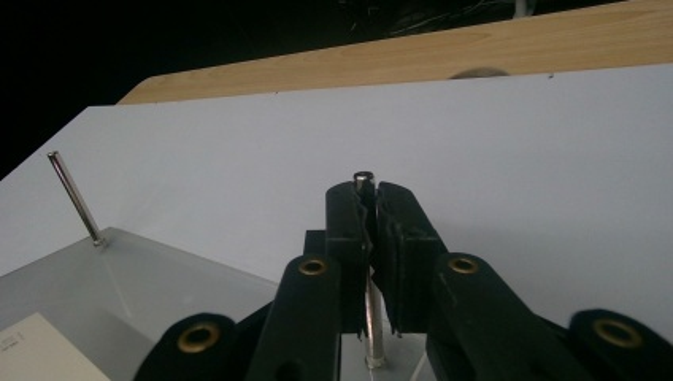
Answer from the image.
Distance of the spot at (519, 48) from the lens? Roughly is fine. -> About 9 in.
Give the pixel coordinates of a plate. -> (161, 270)
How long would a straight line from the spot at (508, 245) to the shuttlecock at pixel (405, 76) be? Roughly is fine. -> I can't spot any shuttlecock.
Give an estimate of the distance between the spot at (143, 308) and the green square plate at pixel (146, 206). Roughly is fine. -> I can't see the green square plate here.
